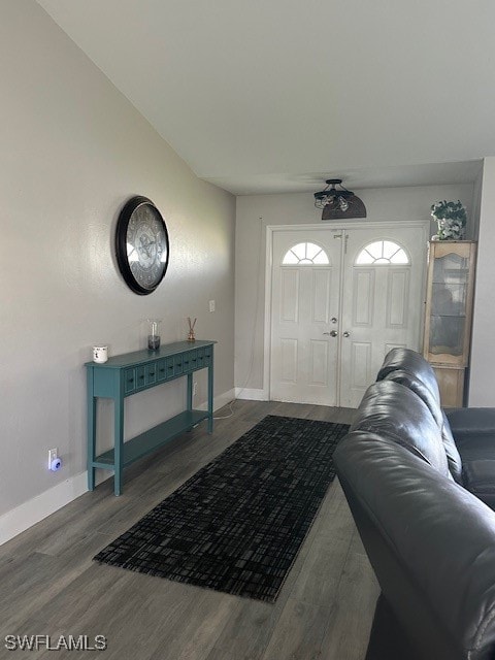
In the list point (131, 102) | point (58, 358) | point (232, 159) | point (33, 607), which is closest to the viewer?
point (33, 607)

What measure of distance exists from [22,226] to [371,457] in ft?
7.54

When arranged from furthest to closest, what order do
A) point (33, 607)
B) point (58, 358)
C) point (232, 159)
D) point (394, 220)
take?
1. point (394, 220)
2. point (232, 159)
3. point (58, 358)
4. point (33, 607)

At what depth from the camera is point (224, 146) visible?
4.26m

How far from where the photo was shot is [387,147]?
158 inches

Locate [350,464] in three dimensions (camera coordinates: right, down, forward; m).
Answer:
(0.27, 0.35, 1.33)

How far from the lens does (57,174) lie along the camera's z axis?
3.01m

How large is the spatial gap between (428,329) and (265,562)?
106 inches

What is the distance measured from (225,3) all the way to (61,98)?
1095mm

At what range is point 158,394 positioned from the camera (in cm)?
425

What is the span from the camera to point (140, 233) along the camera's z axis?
3.81 meters

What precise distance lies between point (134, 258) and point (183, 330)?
3.61ft

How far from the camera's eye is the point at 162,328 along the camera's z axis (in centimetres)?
430

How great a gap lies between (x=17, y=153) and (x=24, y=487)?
1.83 metres

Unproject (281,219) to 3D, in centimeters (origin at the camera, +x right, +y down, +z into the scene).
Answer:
(38, -124, 570)

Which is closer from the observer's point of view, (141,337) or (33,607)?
(33,607)

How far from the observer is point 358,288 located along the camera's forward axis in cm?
549

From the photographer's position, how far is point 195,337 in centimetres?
491

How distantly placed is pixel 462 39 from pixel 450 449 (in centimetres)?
230

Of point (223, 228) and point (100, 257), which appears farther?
point (223, 228)

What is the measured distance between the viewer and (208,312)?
5242mm

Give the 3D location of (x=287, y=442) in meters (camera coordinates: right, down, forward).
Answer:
(0.34, 0.98, 4.40)

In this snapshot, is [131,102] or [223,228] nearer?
[131,102]
